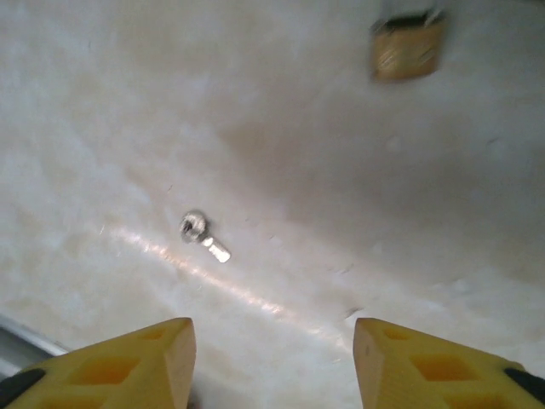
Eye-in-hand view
is the spot at (224,260) nearer to camera compared to the small brass padlock located at (408,47)
Answer yes or no. no
depth of the spot at (292,262)
Report lengths in cm. 18.4
Are the camera and the spot at (288,393) separated by more than 40 cm? Answer yes or no. no
Please compute the straight-line distance between the tiny silvery key located at (205,238) and the small brass padlock located at (408,47). Report lengths in cm. 13.8
